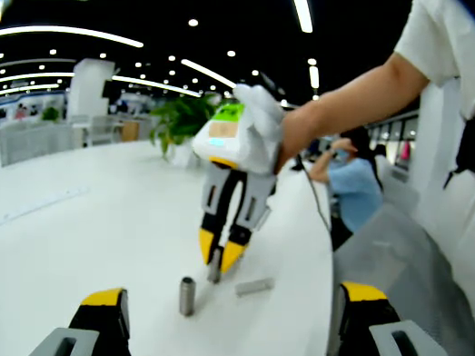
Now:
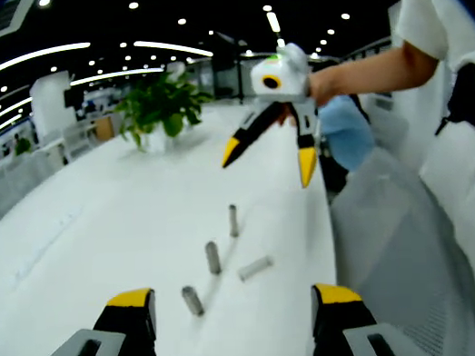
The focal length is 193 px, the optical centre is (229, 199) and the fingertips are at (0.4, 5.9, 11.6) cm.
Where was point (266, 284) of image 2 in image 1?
[262, 305]
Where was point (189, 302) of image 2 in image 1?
[183, 296]
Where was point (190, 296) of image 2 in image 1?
[188, 289]
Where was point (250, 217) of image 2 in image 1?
[255, 243]
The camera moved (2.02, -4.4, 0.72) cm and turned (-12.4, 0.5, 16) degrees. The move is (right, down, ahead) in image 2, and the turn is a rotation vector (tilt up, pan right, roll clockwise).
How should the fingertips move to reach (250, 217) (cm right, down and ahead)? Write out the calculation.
In image 1: (255, 243)
Lens distortion: small
Without the rotation = (255, 243) rotated by (12.4, -0.5, -16) degrees = (258, 193)
Disparity in y = 193 - 217 = -24 px
Pixels from centre = 193 - 199 = -6 px
Depth = (focal length × move down - pixels from centre × move ahead) / disparity = (193 × (-4.4) - (-6) × 0.72) / (-24) = (-849.2 - (-4.32)) / (-24) = -844.88 / (-24) = 35.2 cm
Right of the camera = (x - centre x) × depth / focal length = (250 - 229) × 35.2 / 193 = 3.8 cm
Down from the camera = (y - centre y) × depth / focal length = (217 - 199) × 35.2 / 193 = 3.3 cm
From the fingertips = (right, down, depth) - fingertips = (3.8, 3.3, 35.2) - (0.4, 5.9, 11.6) = (3.4, -2.6, 23.6) cm
Between the fingers? no
